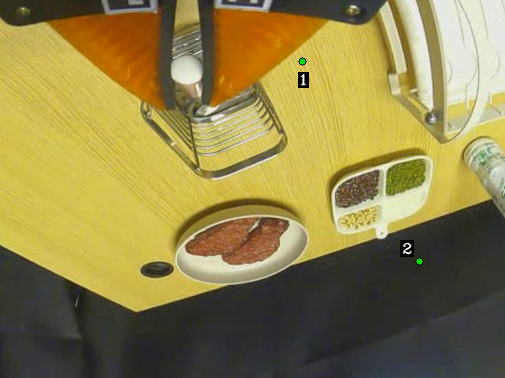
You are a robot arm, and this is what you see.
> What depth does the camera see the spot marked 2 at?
Looking through the camera, the spot marked 2 is about 68.9 centimetres away.
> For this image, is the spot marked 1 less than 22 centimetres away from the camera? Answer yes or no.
no
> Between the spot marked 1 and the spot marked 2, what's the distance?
The 3D distance between the spot marked 1 and the spot marked 2 comes to 58.1 centimetres.
